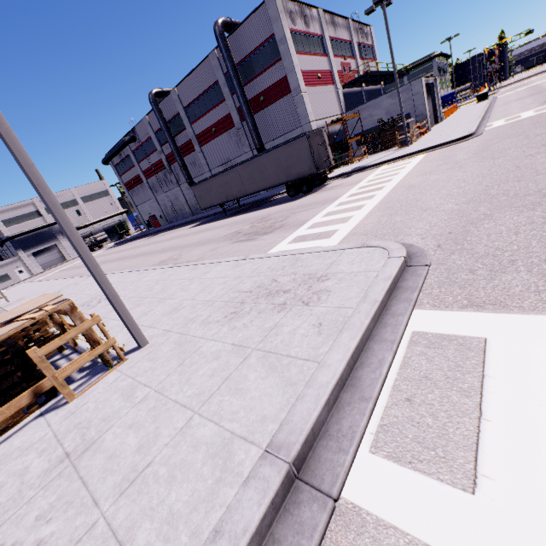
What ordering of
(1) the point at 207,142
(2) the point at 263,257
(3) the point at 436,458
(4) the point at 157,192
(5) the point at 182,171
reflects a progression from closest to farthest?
(3) the point at 436,458
(2) the point at 263,257
(1) the point at 207,142
(5) the point at 182,171
(4) the point at 157,192

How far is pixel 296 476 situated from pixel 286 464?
0.73 ft

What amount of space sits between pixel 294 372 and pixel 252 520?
1.62 metres

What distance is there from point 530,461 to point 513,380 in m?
0.83

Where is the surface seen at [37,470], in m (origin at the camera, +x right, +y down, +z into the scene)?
(-3.18, 2.67, 3.69)

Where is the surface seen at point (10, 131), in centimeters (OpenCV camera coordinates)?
(-435, -234, 453)

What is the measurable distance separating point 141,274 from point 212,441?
12.7 meters

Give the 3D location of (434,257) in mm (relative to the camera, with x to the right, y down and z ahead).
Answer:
(3264, -319, 5512)

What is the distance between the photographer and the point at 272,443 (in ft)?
9.10

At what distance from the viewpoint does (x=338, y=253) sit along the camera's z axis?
6.82m

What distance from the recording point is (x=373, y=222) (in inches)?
351

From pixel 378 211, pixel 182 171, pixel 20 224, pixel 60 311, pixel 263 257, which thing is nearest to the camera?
pixel 60 311

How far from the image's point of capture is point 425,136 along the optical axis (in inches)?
987

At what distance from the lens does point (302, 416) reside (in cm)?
293

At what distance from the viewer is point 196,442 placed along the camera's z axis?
10.4 feet

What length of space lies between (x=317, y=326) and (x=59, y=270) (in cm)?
5443

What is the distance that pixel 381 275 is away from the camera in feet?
16.5

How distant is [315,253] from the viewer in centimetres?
742

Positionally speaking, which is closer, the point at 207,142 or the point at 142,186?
the point at 207,142

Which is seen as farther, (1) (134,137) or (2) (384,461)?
(1) (134,137)

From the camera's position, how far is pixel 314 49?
27.5 meters

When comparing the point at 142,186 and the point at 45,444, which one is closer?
the point at 45,444

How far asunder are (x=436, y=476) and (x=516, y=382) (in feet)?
4.30
